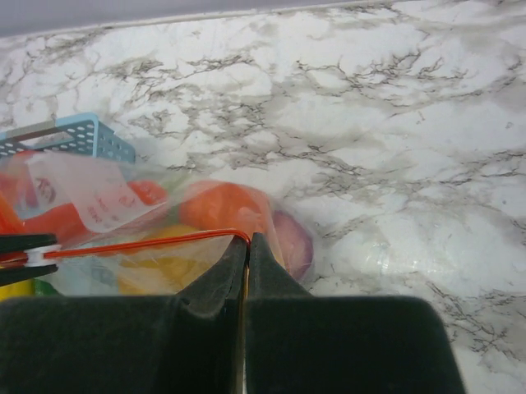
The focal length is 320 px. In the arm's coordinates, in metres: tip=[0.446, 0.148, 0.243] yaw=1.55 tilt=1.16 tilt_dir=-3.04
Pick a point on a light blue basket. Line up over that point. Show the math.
Light blue basket: at (86, 135)
Where the gripper would land: (311, 268)
Gap right in the picture ≈ -0.279 m
Gap up in the picture ≈ 0.172 m
Picture right, in the arm's axes = (cos(yaw), sin(yaw)) = (cos(1.55), sin(1.55)) = (0.021, 1.000)
Picture up, in the arm's axes = (-sin(yaw), cos(yaw)) = (-1.000, 0.021)
Move = gap right * picture right + gap up * picture up = -0.279 * (0.021, 1.000) + 0.172 * (-1.000, 0.021) = (-0.178, -0.275) m
New position = tip + move = (0.446, 0.148) + (-0.178, -0.275) = (0.268, -0.127) m
Distance to move = sqrt((-0.178)^2 + (-0.275)^2) = 0.328 m
Lined up already (within 0.02 m)? 0.328 >= 0.02, so no
